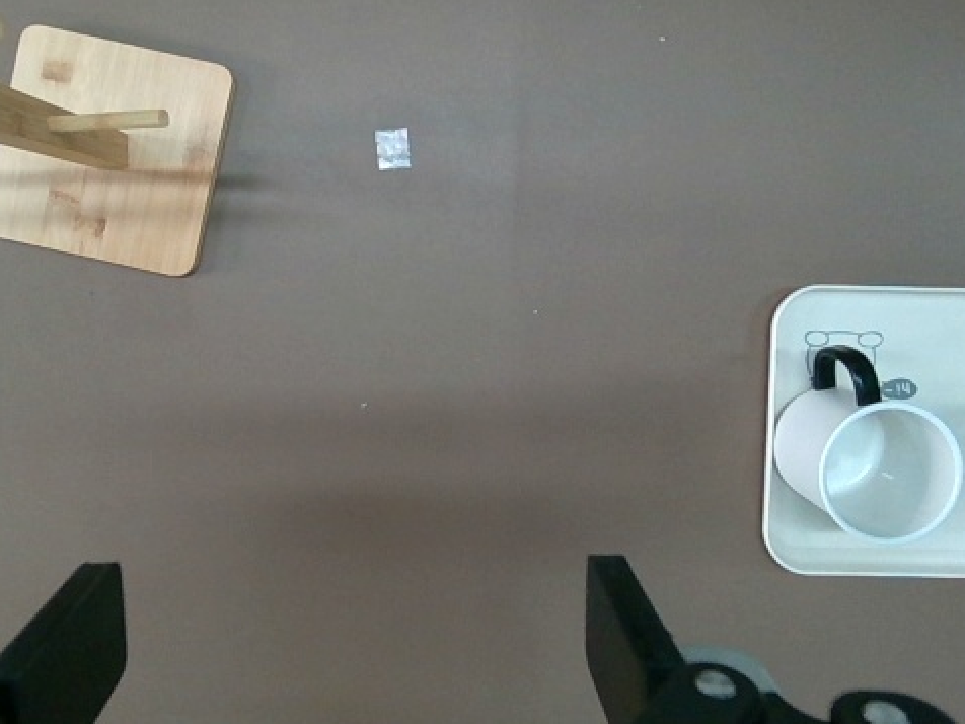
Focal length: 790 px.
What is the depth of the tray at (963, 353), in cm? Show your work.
Physical size ≈ 21.7 cm
Edges: (906, 574), (911, 288)
Size in the image = √((911 − 906)² + (574 − 288)²) = 286 px
Depth = focal length × physical size / size in the image = 790 × 21.7 / 286 = 59.9 cm
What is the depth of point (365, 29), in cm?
58.1
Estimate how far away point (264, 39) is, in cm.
58.1
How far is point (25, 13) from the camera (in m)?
0.581
